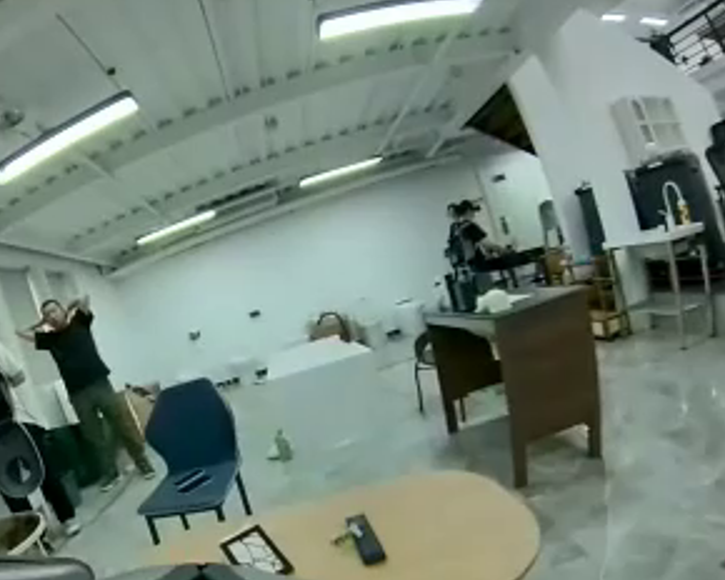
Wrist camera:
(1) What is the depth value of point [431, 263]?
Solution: 5.64 meters
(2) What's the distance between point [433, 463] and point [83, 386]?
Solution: 2.59 meters
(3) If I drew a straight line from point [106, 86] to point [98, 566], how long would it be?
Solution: 3.15 meters
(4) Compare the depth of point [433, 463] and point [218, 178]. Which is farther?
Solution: Point [218, 178]
